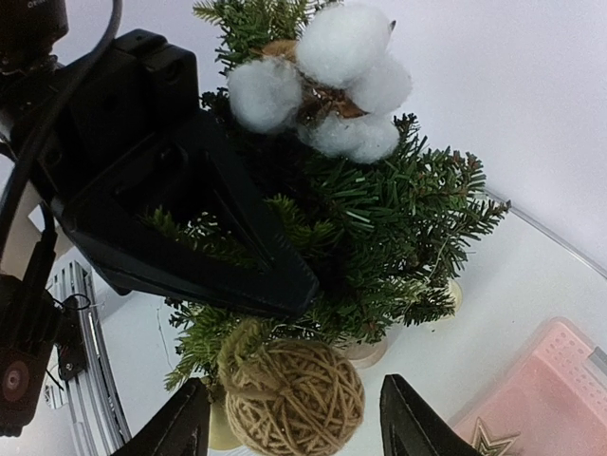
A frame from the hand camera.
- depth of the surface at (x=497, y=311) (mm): 376
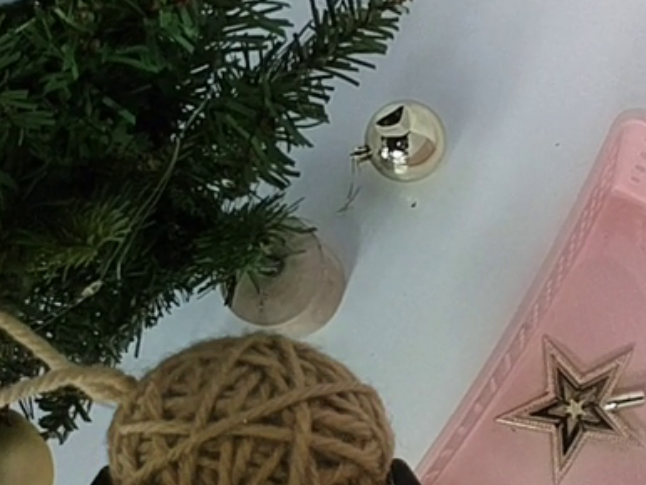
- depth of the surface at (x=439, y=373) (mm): 366
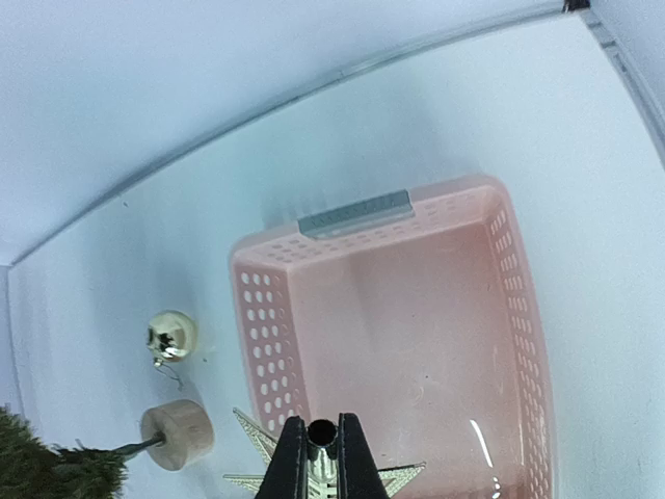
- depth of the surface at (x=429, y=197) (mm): 224
